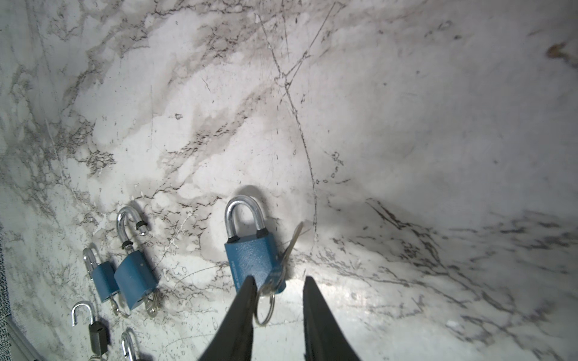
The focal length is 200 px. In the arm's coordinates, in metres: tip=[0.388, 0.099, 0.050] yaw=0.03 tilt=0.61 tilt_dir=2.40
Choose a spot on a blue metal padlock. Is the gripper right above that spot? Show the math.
Blue metal padlock: pixel (251, 251)
Where the gripper would land: (304, 255)
Offset right in the picture ≈ -0.031 m
Offset up in the picture ≈ 0.003 m
Picture right, in the arm's axes = (cos(yaw), sin(yaw)) = (cos(0.03), sin(0.03)) = (1.000, 0.030)
Picture up, in the arm's axes = (-sin(yaw), cos(yaw)) = (-0.030, 1.000)
Move = offset right × picture right + offset up × picture up = -0.031 × (1.000, 0.030) + 0.003 × (-0.030, 1.000) = (-0.031, 0.002) m
Goal = tip + move = (0.388, 0.099) + (-0.031, 0.002) = (0.357, 0.101) m
Distance to move = √((-0.031)² + 0.002²) = 0.031 m
Lined up (within 0.02 m)? 0.031 ≥ 0.02, so no
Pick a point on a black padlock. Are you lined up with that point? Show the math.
Black padlock: pixel (97, 330)
Where the gripper would land: (304, 255)
Offset right in the picture ≈ -0.277 m
Offset up in the picture ≈ -0.144 m
Picture right, in the arm's axes = (cos(yaw), sin(yaw)) = (cos(0.03), sin(0.03)) = (1.000, 0.030)
Picture up, in the arm's axes = (-sin(yaw), cos(yaw)) = (-0.030, 1.000)
Move = offset right × picture right + offset up × picture up = -0.277 × (1.000, 0.030) + (-0.144) × (-0.030, 1.000) = (-0.273, -0.152) m
Goal = tip + move = (0.388, 0.099) + (-0.273, -0.152) = (0.115, -0.053) m
Distance to move = √((-0.273)² + (-0.152)²) = 0.312 m
Lined up (within 0.02 m)? 0.312 ≥ 0.02, so no
